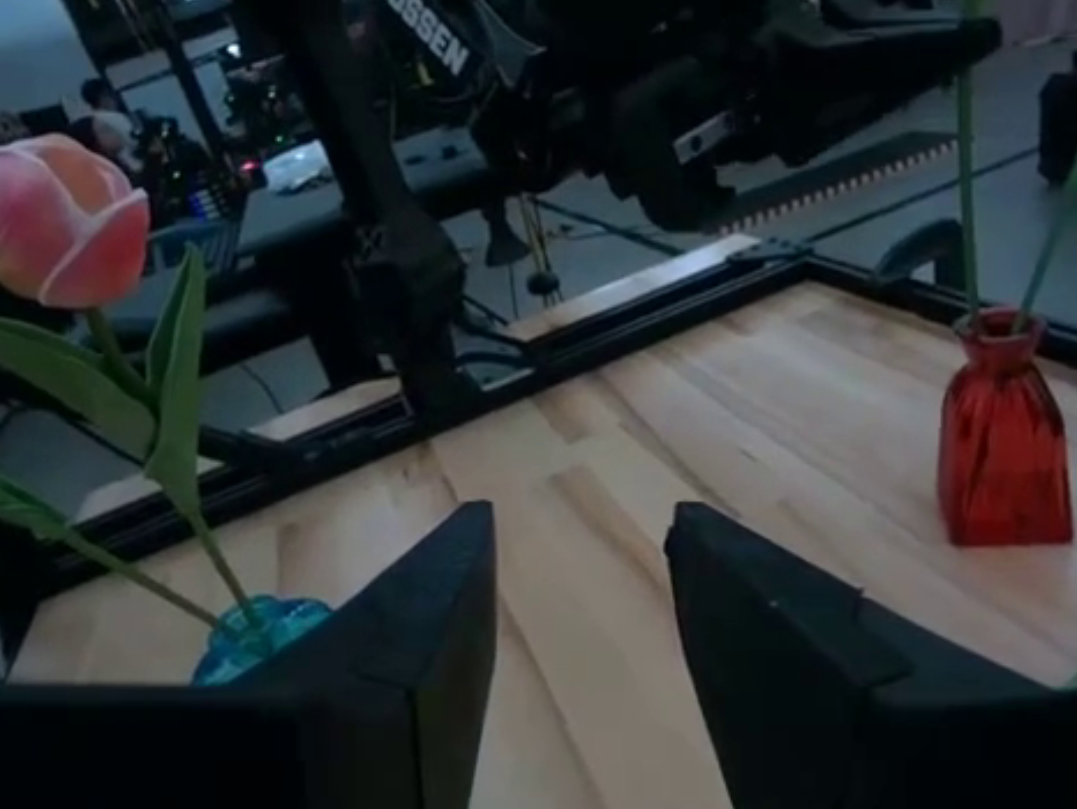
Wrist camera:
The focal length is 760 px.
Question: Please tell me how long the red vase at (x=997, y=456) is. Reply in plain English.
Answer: Judging from the image, the red vase at (x=997, y=456) is about 11.5 cm long.

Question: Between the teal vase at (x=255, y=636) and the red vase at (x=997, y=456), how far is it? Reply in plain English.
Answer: As the crow flies, the red vase at (x=997, y=456) to the teal vase at (x=255, y=636) is 35.0 cm.

